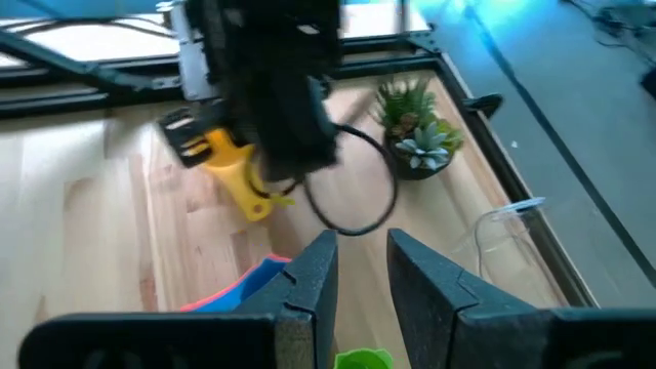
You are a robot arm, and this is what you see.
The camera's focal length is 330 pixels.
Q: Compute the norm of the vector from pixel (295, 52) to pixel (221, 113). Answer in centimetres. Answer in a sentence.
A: A string stretched from pixel (295, 52) to pixel (221, 113) would measure 13.8 cm.
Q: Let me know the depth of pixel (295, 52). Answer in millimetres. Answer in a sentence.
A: From where the picture was taken, pixel (295, 52) is about 212 mm away.
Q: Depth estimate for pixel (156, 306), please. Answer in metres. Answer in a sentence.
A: Pixel (156, 306) sits 0.357 m from the camera.
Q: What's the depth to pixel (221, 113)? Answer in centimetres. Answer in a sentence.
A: The range from the camera to pixel (221, 113) is 32.0 cm.
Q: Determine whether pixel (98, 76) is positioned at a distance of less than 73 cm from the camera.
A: Yes.
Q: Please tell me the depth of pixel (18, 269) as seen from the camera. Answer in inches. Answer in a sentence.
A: From the viewpoint of this photo, pixel (18, 269) is 13.7 in away.
